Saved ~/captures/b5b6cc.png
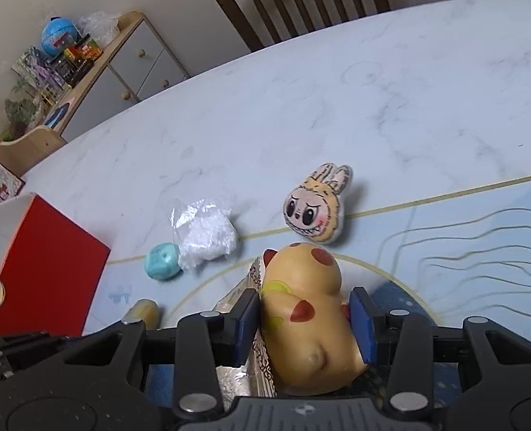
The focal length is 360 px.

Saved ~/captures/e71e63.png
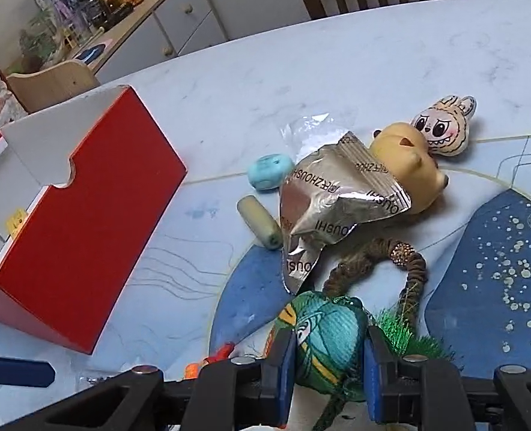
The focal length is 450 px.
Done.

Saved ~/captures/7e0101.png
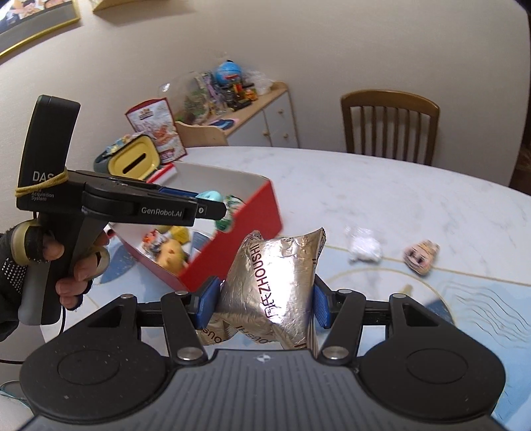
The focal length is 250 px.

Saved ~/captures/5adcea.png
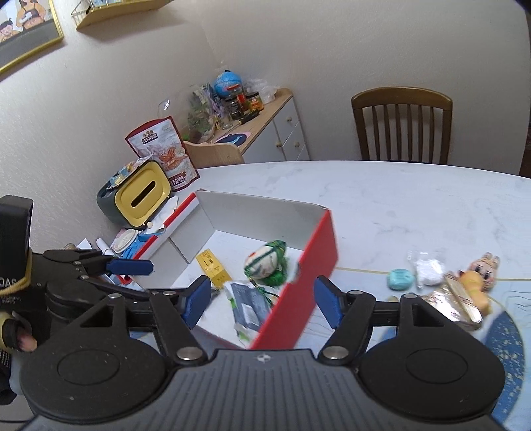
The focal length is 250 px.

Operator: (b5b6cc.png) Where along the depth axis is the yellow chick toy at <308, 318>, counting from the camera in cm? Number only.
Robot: 12.3
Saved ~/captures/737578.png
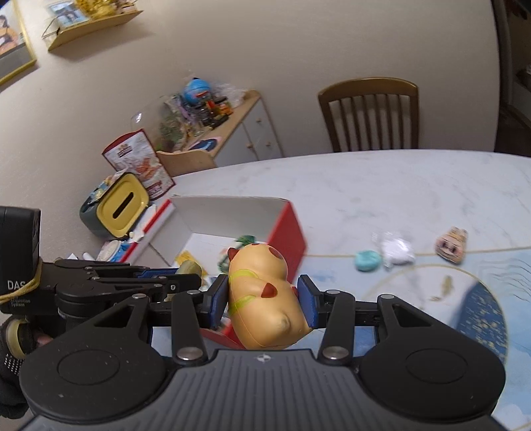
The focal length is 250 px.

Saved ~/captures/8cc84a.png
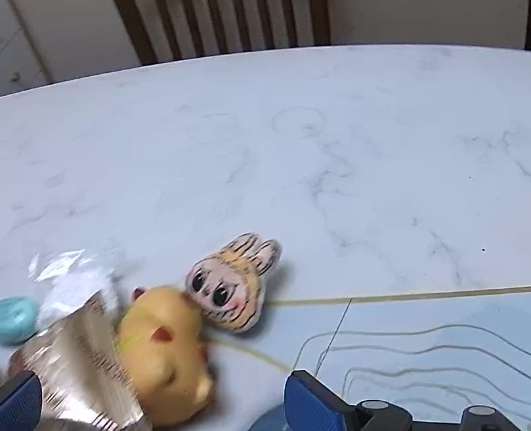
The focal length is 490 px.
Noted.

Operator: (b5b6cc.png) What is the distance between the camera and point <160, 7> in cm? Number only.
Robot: 100.4
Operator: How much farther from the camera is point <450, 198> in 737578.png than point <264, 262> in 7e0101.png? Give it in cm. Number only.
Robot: 24.7
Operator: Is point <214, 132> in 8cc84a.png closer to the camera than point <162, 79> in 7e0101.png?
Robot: Yes
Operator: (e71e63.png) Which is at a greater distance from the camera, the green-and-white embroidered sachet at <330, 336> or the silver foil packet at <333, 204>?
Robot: silver foil packet
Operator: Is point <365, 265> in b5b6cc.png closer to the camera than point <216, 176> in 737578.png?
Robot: Yes
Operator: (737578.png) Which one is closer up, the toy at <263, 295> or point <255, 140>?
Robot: toy at <263, 295>
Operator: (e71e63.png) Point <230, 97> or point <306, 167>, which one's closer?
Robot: point <306, 167>
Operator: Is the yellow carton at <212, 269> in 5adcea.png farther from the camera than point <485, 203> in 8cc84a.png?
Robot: Yes
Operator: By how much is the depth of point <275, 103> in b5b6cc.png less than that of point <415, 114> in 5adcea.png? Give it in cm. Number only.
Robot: 48.2
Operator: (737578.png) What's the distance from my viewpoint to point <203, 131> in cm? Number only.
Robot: 98.1
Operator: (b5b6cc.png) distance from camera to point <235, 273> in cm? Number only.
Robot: 27.2
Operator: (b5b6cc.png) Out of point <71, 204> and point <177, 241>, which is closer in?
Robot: point <177, 241>
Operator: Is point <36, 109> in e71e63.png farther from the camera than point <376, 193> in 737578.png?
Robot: Yes
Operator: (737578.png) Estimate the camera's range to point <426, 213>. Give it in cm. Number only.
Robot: 37.3
